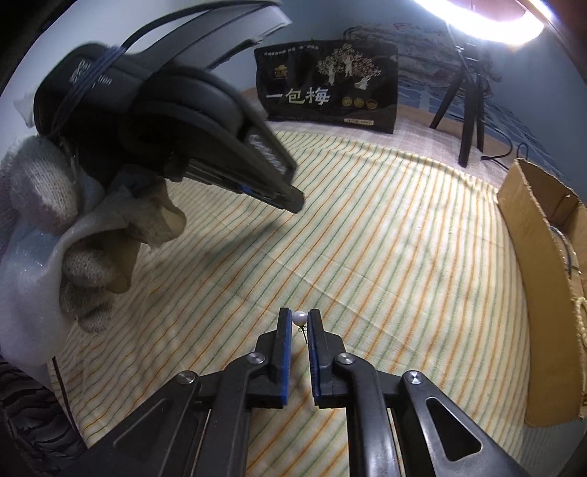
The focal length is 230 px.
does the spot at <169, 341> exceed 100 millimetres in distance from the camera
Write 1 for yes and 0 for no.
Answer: 1
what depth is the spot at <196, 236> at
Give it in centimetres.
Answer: The spot at <196, 236> sits about 21.1 centimetres away.
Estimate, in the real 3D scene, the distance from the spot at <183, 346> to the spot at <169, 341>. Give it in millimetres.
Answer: roughly 15 millimetres
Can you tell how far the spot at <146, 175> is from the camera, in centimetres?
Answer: Its depth is about 7.8 centimetres.
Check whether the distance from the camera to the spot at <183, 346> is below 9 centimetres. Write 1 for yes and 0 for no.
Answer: 0
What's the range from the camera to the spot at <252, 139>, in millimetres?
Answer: Roughly 80 millimetres.
